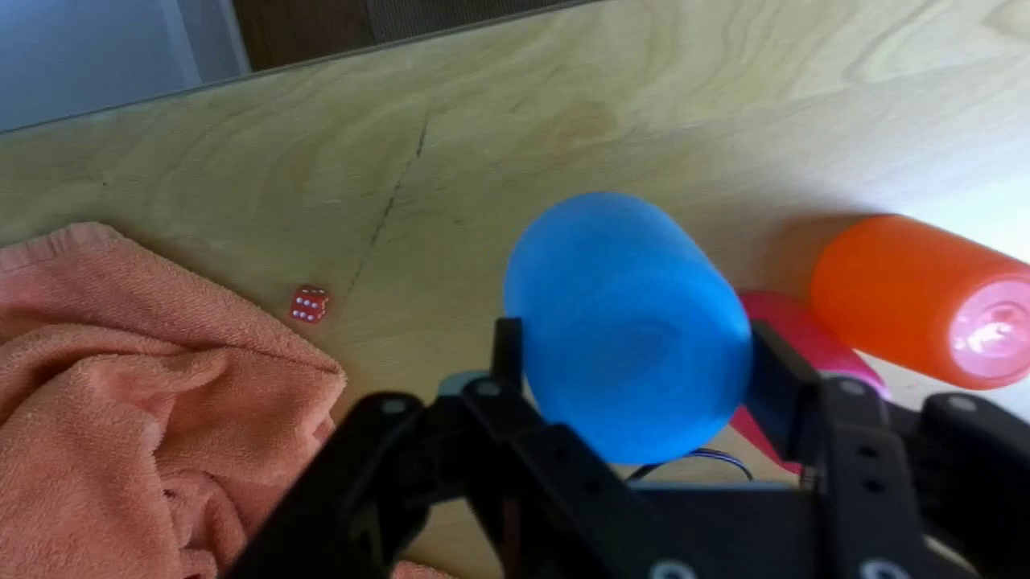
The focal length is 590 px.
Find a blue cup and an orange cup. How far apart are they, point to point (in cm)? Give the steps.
Blue cup: pixel (620, 296), depth ≈ 14.6 cm
Orange cup: pixel (920, 294), depth ≈ 24.7 cm
Offset in the image plane ≈ 14.3 cm
Depth offset = 24.7 - 14.6 = 10.1 cm
Straight-line distance = sqrt(offset in the image plane^2 + depth offset^2) = sqrt(14.3^2 + 10.1^2) = 17.5 cm
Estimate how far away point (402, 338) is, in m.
0.326
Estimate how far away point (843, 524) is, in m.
0.076
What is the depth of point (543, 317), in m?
0.153
